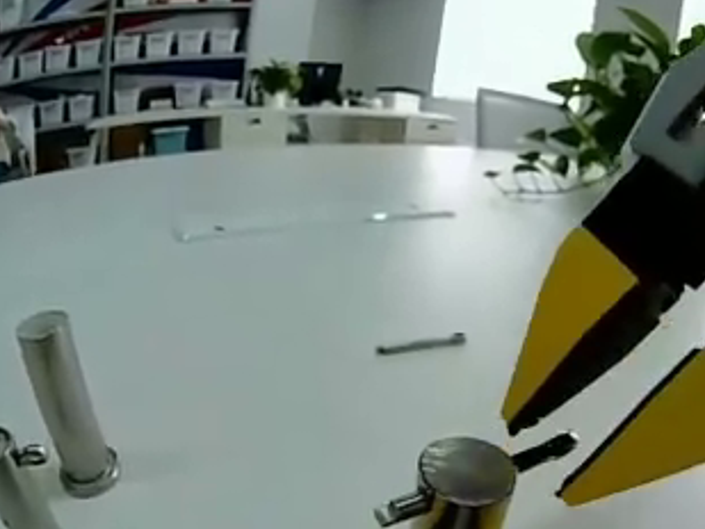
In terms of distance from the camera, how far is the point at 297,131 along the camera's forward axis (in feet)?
14.363

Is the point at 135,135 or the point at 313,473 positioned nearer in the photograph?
the point at 313,473

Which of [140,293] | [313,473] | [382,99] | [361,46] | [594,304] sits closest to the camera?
[594,304]

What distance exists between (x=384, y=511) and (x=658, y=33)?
2.781ft

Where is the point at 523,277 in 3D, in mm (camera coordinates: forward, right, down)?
(361, 133, 8)

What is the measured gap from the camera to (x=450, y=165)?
91.8cm

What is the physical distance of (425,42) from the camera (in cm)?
452.3

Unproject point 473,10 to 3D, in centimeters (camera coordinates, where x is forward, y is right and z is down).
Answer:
(384.4, 97.0, -233.8)

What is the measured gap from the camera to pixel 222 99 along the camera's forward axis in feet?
15.782

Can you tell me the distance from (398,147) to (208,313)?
91.4 cm

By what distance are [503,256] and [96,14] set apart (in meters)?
5.527

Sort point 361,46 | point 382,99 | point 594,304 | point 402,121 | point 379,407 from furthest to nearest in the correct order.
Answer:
point 361,46 > point 382,99 > point 402,121 > point 379,407 > point 594,304

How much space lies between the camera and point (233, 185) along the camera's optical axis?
0.631 meters

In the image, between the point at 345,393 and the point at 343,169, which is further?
the point at 343,169

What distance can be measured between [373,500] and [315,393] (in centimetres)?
6.8

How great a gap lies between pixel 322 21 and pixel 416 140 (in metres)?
2.967

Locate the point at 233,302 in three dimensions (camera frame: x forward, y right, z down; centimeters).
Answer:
(29.6, -7.4, 2.2)

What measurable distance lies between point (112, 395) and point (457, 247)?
310 mm

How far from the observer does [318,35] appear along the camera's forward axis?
529.5 centimetres

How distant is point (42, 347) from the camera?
127 millimetres

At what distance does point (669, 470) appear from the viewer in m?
0.070

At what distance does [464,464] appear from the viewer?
3.47 inches
